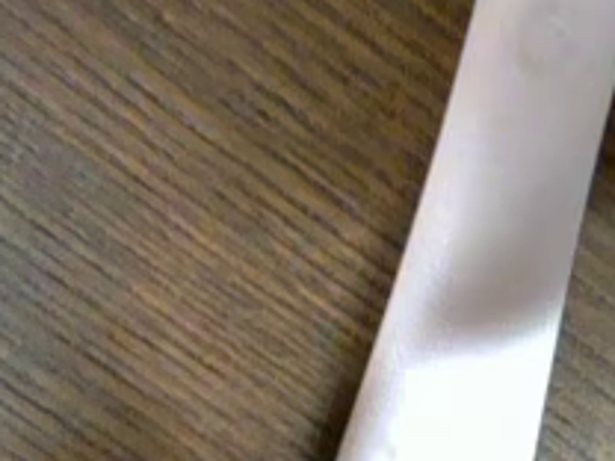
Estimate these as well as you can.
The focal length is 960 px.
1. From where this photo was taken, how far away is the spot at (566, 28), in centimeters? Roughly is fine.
About 8 centimeters
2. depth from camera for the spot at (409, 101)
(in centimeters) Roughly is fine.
About 8 centimeters
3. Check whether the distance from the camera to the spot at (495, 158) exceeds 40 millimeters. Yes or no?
Yes
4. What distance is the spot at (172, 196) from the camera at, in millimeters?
About 91 millimeters
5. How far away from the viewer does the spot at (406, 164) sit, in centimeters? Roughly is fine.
About 8 centimeters
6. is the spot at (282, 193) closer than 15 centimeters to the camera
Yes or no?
Yes
